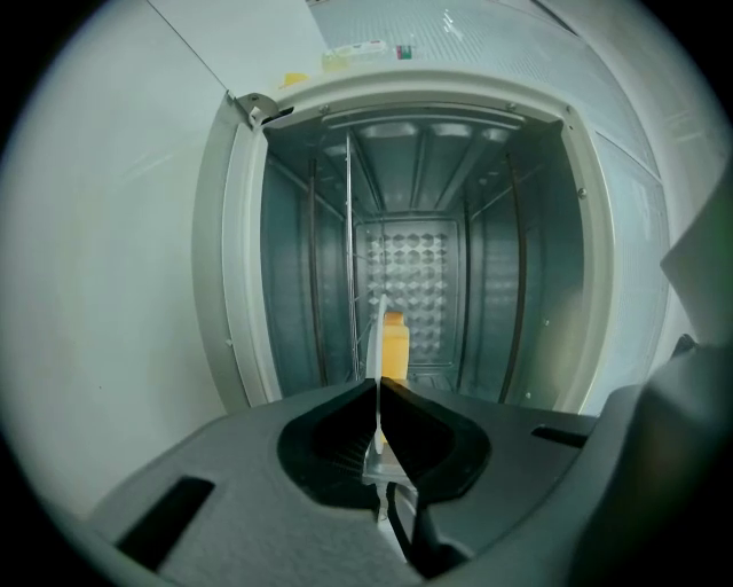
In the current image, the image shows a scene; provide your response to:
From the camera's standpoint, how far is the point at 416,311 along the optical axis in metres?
0.311

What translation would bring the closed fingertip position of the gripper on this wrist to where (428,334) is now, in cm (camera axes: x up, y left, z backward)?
(-2.2, -9.9, -20.2)

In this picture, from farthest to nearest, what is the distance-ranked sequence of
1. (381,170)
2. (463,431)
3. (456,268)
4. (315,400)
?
(456,268) > (381,170) > (315,400) > (463,431)

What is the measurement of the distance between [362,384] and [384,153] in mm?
172

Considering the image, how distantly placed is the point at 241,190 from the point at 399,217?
245 mm

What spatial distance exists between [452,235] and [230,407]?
1.171ft

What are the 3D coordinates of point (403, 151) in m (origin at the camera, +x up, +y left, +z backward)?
(0.117, -0.026, -0.117)

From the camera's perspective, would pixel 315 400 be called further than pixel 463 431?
Yes

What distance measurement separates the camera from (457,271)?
28.7cm

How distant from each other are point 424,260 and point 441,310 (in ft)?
0.311

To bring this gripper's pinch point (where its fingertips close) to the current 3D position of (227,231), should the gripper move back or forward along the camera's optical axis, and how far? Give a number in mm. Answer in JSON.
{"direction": "back", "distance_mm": 28}

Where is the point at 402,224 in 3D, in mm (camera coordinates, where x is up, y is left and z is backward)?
(125, -54, -292)

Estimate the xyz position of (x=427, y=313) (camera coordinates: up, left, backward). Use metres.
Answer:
(-0.035, -0.102, -0.308)

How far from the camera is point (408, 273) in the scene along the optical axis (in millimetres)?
306

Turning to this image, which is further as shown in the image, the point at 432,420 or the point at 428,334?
the point at 428,334

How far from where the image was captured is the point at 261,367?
10.0 cm

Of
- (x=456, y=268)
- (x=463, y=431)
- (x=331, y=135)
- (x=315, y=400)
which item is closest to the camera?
(x=463, y=431)

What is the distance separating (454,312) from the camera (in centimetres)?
29.7

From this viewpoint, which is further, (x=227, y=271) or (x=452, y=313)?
(x=452, y=313)

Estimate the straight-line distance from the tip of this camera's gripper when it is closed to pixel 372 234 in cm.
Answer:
25.1

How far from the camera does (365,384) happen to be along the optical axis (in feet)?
0.312

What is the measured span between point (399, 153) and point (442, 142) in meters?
0.036

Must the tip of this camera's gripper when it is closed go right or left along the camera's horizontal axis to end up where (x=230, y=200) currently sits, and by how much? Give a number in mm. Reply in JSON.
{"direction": "left", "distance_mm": 93}

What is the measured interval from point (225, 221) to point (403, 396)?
14.1 centimetres

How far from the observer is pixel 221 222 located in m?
0.080

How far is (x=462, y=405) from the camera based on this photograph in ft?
0.212

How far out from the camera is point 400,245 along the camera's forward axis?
0.984ft
